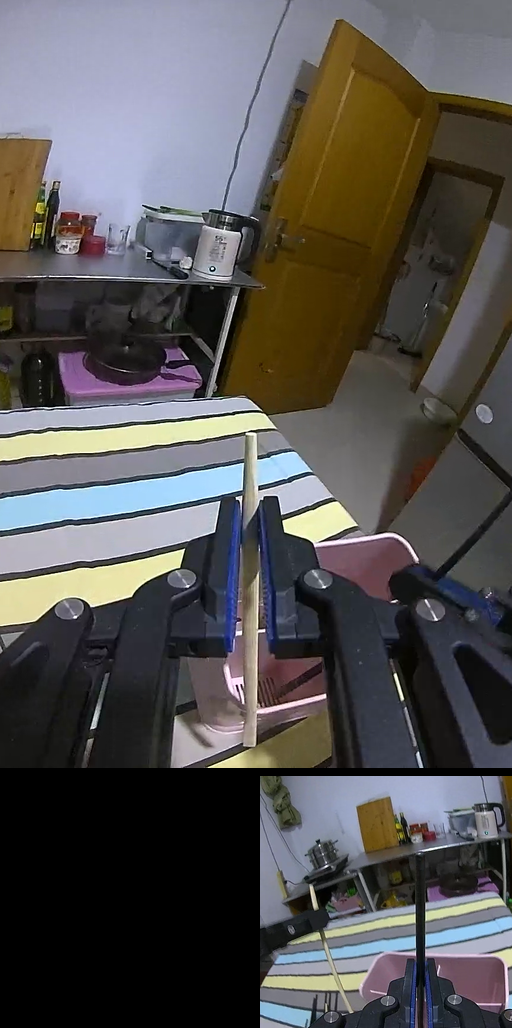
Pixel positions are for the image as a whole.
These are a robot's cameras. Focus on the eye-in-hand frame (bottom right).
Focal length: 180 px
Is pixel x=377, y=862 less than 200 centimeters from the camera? Yes
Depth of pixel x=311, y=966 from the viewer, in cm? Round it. 47 centimeters or so.
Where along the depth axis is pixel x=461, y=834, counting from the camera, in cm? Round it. 122 centimeters from the camera.
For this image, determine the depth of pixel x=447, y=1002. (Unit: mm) Maybe 71 millimeters.
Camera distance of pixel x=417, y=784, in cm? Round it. I'd say 128 centimeters.
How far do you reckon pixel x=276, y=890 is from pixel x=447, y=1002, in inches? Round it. Close to 62 inches.
